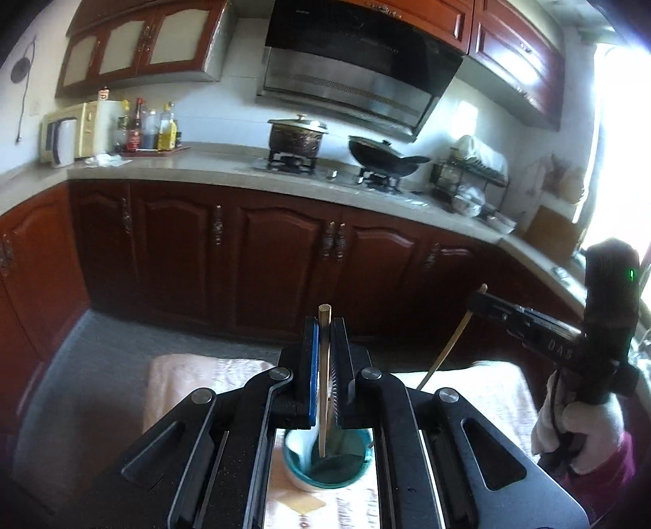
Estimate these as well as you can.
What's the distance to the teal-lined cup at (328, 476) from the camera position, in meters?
0.254 m

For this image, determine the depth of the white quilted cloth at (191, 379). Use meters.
0.366 m

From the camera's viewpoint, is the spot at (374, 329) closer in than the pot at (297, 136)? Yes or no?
No

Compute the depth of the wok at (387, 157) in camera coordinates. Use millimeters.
929 mm

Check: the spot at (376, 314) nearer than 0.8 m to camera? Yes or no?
No

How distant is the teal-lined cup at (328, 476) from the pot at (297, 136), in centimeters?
100.2 cm

